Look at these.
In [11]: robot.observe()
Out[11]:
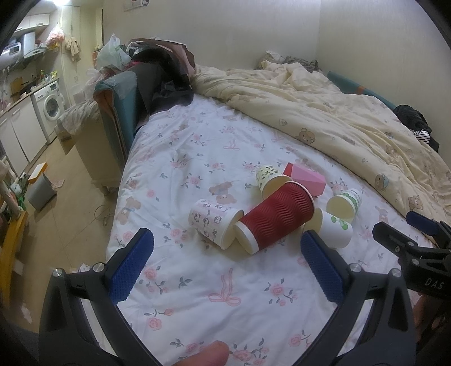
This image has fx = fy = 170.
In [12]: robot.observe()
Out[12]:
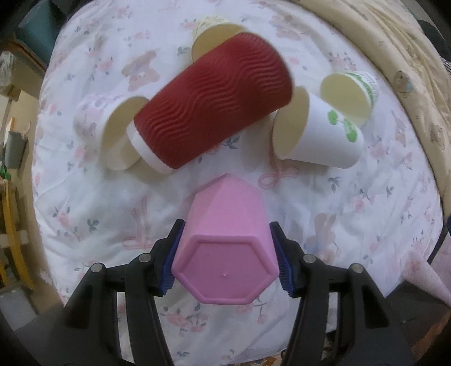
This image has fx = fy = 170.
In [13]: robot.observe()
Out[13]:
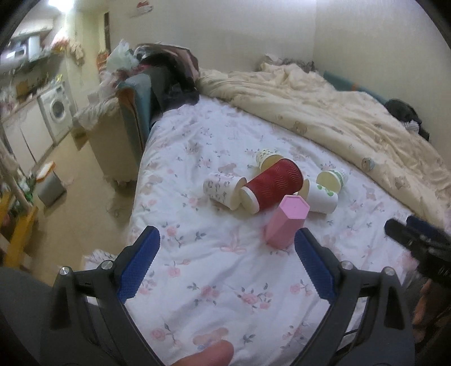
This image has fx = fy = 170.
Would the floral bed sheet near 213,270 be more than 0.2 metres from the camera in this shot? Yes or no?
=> Yes.
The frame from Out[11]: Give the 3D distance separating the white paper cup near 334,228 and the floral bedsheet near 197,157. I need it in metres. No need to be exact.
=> 0.35
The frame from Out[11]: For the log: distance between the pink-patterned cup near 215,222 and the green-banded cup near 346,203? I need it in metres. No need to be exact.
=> 0.26
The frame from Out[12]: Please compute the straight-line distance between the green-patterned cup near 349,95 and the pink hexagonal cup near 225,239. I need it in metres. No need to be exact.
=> 0.19
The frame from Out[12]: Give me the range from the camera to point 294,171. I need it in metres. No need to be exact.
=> 0.17
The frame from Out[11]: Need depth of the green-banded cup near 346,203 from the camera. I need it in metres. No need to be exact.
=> 0.28
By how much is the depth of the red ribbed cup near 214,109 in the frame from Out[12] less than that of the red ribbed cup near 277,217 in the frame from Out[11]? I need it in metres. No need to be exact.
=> 0.14
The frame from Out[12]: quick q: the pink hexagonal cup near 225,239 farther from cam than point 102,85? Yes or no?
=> No.
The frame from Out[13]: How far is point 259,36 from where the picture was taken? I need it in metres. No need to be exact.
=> 1.19
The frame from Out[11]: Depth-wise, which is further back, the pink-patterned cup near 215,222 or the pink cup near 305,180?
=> pink cup
